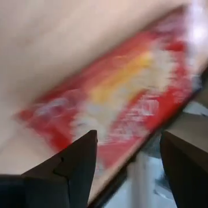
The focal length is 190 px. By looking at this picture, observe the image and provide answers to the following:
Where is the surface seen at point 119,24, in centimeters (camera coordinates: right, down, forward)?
(1.2, -5.9, 14.0)

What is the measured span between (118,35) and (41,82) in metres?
0.068

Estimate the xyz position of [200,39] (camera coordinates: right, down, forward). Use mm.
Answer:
(108, -72, 206)

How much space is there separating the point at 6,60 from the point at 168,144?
0.100m

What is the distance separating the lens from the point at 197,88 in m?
0.254

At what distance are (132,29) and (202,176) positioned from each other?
12.1 cm

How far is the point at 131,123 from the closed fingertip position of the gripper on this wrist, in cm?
9.2

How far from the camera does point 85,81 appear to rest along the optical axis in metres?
0.143

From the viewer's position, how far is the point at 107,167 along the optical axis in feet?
0.707

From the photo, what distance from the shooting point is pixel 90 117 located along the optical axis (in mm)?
162

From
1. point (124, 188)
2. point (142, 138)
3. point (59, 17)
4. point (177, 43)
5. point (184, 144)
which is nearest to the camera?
point (184, 144)

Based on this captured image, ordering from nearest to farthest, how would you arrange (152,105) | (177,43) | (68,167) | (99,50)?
(68,167) < (99,50) < (177,43) < (152,105)

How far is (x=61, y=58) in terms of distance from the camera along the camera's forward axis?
0.127 meters

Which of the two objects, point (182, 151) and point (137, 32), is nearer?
point (182, 151)

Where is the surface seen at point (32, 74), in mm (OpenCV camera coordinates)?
(-45, -19, 120)

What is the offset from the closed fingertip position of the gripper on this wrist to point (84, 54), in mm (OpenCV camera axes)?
(-28, -56, 26)

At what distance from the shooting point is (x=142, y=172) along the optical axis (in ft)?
0.813

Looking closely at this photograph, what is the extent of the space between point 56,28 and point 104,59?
0.044 metres

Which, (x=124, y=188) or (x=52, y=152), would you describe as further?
(x=124, y=188)

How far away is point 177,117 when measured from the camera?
25.8 centimetres

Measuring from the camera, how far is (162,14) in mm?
159

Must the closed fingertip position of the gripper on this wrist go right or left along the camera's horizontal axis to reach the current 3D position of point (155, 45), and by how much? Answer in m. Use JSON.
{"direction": "right", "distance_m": 0.032}

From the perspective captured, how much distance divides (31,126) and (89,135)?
0.062 meters

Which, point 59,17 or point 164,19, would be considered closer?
point 59,17

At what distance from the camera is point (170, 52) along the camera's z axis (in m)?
0.182

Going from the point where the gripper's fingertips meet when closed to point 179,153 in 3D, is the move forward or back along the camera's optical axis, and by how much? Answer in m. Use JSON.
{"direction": "back", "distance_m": 0.031}

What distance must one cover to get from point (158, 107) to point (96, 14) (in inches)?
4.99
